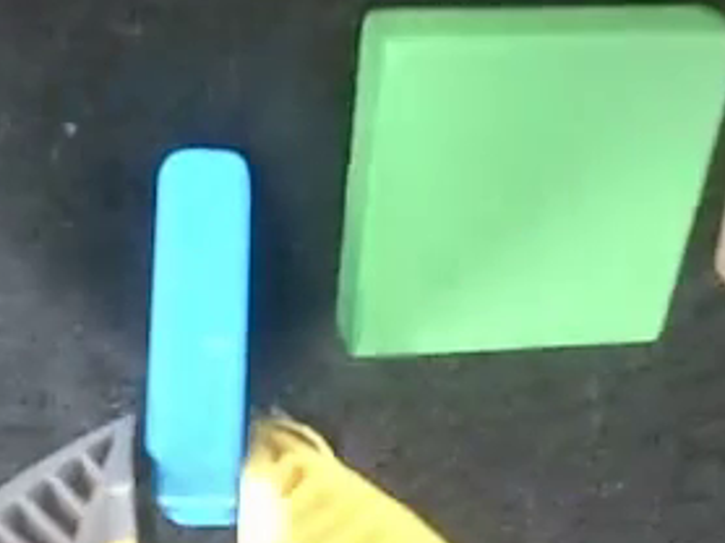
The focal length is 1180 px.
Q: Need depth of the green square at [538, 176] from the camera.
A: ~121 mm
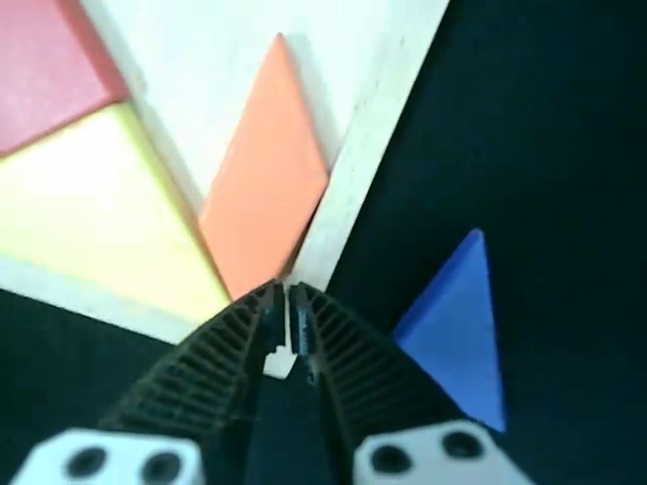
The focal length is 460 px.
Q: Need depth of the point at [601, 395] from the camera.
A: ~149 mm
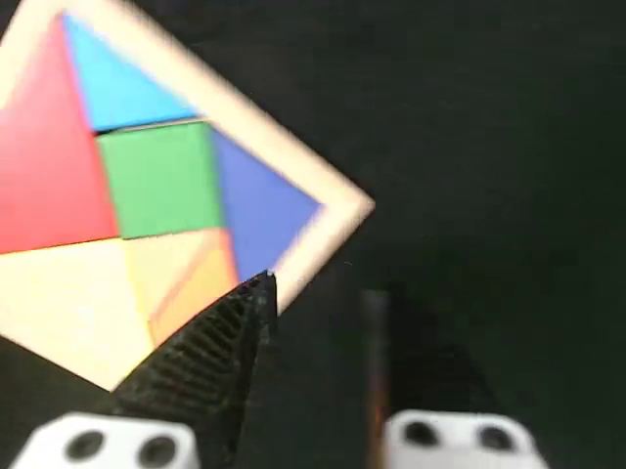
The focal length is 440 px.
Q: Need depth of the tray at [342, 207] from the camera.
A: ~167 mm
